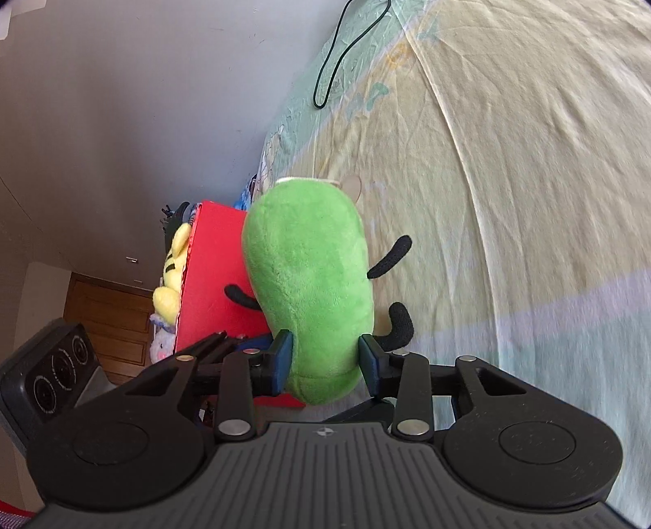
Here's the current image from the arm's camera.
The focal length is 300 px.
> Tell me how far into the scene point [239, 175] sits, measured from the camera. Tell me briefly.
Relative to the camera, point [239, 175] sits at a depth of 0.983 metres.
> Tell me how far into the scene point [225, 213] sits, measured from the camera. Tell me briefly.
Relative to the camera, point [225, 213] sits at a depth of 0.297 metres.
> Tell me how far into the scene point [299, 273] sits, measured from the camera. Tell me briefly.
Relative to the camera, point [299, 273] sits at a depth of 0.127 metres.
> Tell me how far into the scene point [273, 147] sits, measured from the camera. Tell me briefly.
Relative to the camera, point [273, 147] sits at a depth of 0.646 metres.
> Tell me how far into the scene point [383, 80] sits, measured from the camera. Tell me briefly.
Relative to the camera, point [383, 80] sits at a depth of 0.275 metres.
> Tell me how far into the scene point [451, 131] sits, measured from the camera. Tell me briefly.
Relative to the camera, point [451, 131] sits at a depth of 0.181 metres.
